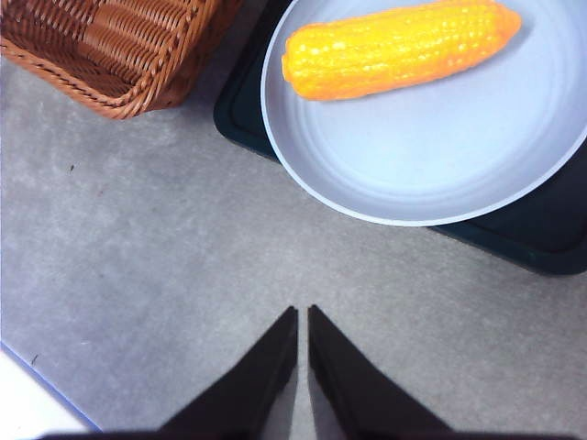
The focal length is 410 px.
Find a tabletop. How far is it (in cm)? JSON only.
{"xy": [166, 276], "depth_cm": 30.5}
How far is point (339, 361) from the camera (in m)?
0.09
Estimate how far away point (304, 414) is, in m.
0.25
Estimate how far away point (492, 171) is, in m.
0.24
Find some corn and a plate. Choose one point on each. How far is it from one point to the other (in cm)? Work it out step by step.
Corn: at (399, 48), depth ~ 23.7 cm
Plate: at (439, 156), depth ~ 25.3 cm
Gap in the image plane ~ 6.6 cm
Depth gap = 25.3 - 23.7 = 1.6 cm
Distance = sqrt(gap in the image plane**2 + depth gap**2) = sqrt(6.6**2 + 1.6**2) = 6.8 cm
